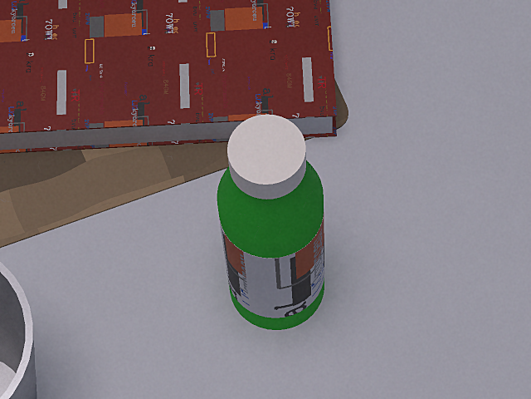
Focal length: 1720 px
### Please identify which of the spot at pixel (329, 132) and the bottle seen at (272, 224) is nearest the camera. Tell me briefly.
That's the bottle seen at (272, 224).

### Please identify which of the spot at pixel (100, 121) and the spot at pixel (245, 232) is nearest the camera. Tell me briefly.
That's the spot at pixel (245, 232).

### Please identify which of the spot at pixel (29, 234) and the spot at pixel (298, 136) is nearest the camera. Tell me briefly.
That's the spot at pixel (298, 136).

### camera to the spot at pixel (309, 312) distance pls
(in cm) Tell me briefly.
I'd estimate 76.7 centimeters.

